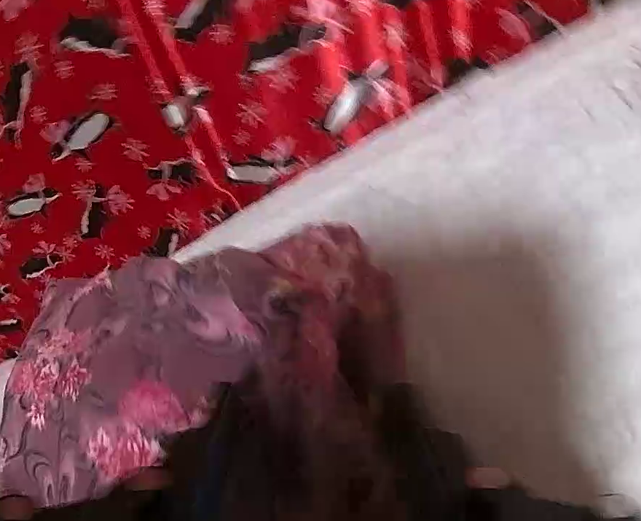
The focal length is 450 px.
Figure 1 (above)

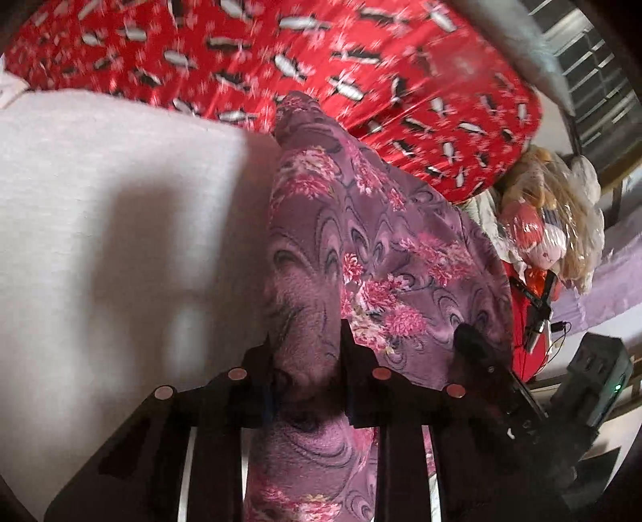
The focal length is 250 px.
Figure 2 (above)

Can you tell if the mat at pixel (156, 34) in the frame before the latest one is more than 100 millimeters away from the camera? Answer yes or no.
yes

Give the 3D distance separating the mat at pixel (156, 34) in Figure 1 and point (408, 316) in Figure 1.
197 millimeters

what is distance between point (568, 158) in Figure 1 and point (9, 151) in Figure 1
322 millimeters

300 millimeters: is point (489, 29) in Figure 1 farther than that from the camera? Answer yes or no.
no

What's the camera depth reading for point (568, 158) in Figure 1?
137 millimeters

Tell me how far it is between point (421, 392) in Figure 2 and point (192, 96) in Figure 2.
395 millimeters

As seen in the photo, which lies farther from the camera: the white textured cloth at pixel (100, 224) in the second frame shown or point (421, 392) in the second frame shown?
the white textured cloth at pixel (100, 224) in the second frame shown

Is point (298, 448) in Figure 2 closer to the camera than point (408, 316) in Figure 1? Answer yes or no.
yes

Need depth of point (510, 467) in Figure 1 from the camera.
99 millimeters

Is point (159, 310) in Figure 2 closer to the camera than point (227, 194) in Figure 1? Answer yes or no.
yes

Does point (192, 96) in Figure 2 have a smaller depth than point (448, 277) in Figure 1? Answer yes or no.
no

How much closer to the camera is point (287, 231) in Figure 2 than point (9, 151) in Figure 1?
131 millimeters

